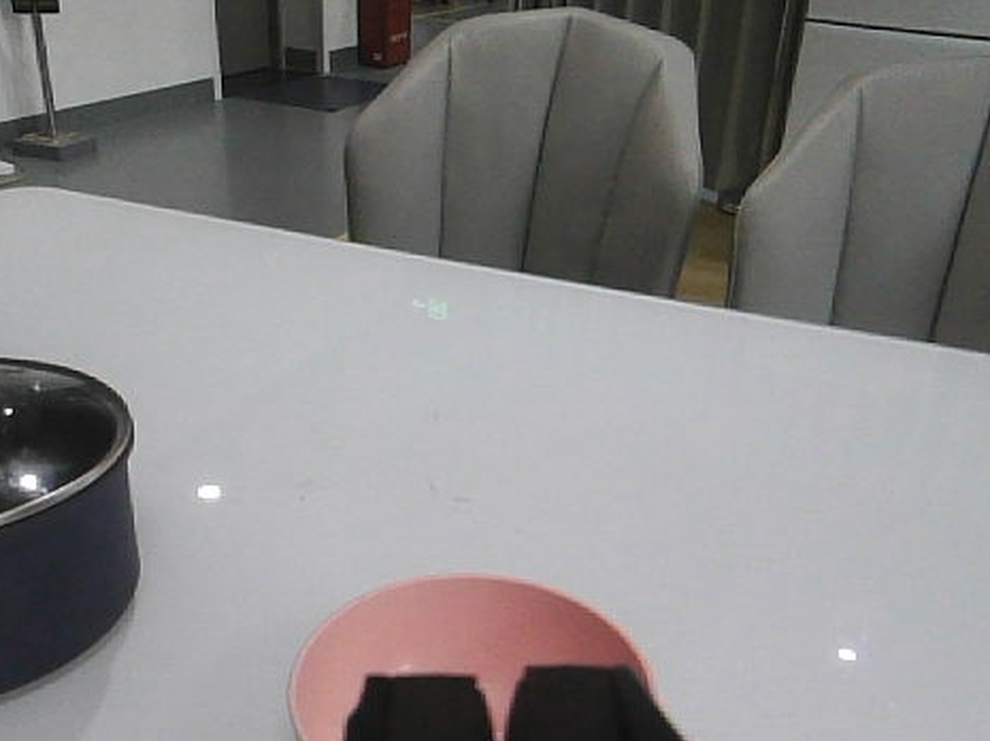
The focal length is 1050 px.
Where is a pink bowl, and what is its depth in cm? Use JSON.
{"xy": [484, 627], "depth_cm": 43.7}
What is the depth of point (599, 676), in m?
0.108
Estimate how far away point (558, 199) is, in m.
1.367
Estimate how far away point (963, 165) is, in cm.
118.1
